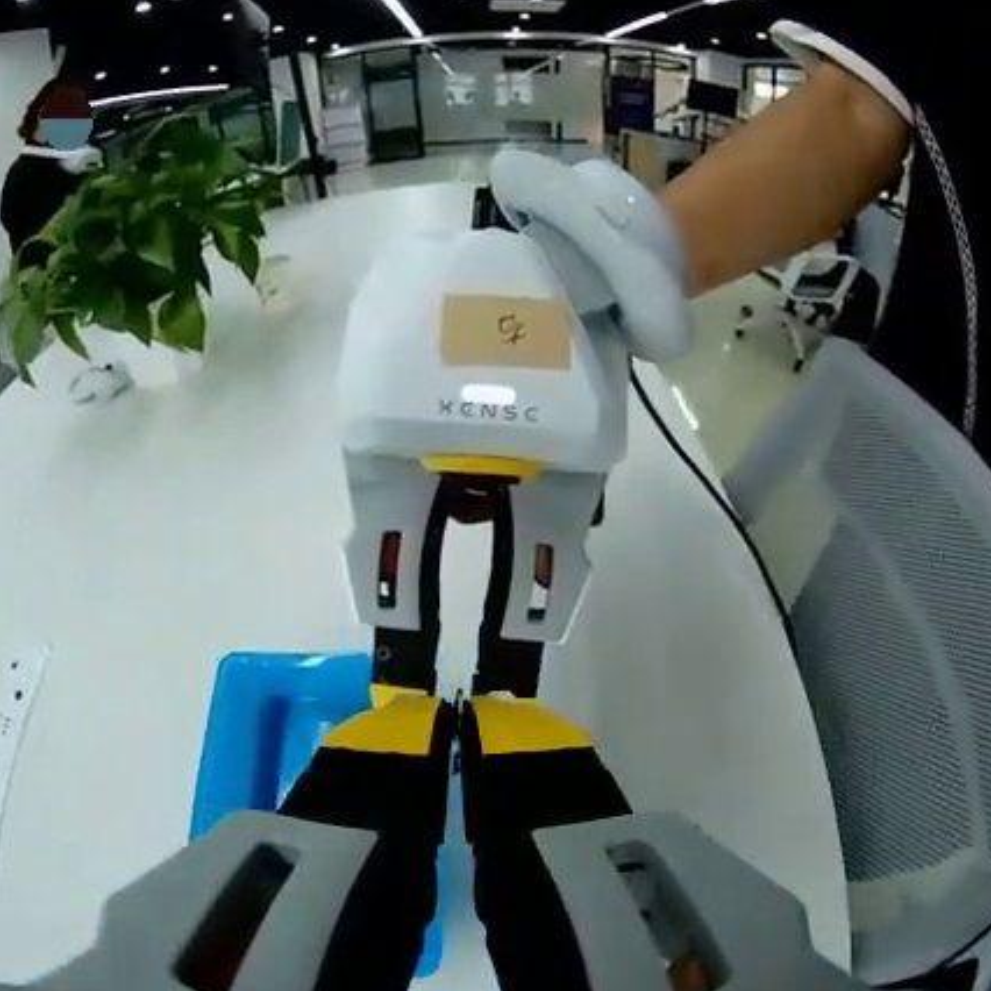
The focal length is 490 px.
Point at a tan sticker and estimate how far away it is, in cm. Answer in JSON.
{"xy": [517, 333], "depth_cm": 9.2}
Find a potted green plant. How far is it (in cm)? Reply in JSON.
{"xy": [119, 264], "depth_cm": 40.3}
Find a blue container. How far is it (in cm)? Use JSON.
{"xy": [273, 706], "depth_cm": 26.4}
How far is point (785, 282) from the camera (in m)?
1.616
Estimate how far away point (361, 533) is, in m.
0.163
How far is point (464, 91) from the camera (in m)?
4.603
